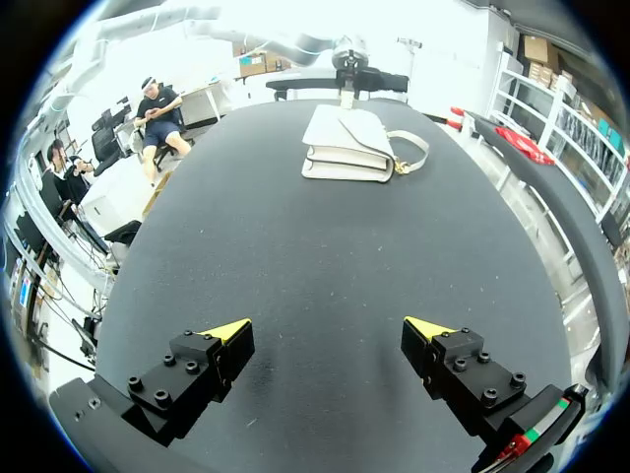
Input: hey which is further back, the spot at 428,130 or the bag at 344,144
(A) the spot at 428,130
(B) the bag at 344,144
Output: A
Input: distance camera the spot at 484,269
(A) 0.088 meters
(B) 0.136 meters
(C) 0.211 meters
Output: C
Input: Quick one: depth of the spot at 240,309?
(A) 0.426 meters
(B) 0.181 meters
(C) 0.653 meters
(D) 0.278 meters
Output: B
Input: Estimate the distance between the camera and the spot at 220,173.
(A) 0.220 meters
(B) 0.318 meters
Output: B
Input: Quick one: depth of the spot at 485,203?
(A) 0.117 meters
(B) 0.185 meters
(C) 0.294 meters
(D) 0.466 meters
Output: C
Input: What's the depth to the spot at 184,119?
(A) 3.437 meters
(B) 7.092 meters
(C) 4.937 meters
(D) 2.392 meters
Output: D
Input: Estimate the distance between the camera and the spot at 259,340.
(A) 0.297 meters
(B) 0.165 meters
Output: B
